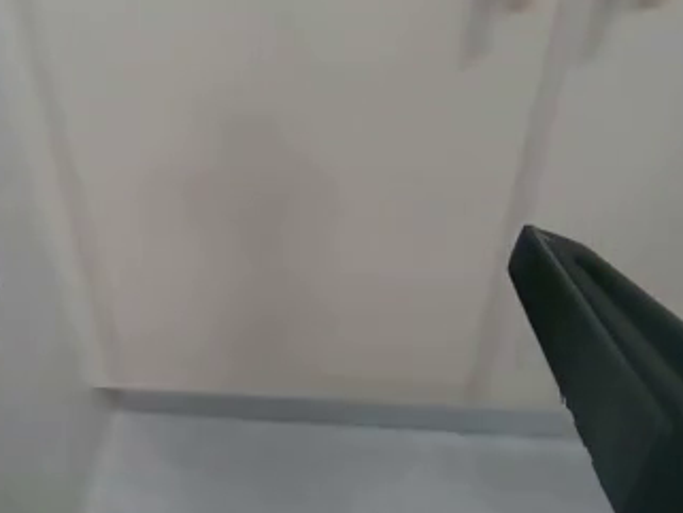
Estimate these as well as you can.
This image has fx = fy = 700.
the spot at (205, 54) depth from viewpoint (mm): 546
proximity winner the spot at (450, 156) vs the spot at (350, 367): spot at (450, 156)
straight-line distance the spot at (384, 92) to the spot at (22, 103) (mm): 304
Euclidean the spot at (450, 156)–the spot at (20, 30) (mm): 371
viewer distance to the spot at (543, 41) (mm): 562
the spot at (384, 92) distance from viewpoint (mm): 579
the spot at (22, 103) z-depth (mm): 559
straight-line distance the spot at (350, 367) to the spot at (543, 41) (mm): 388
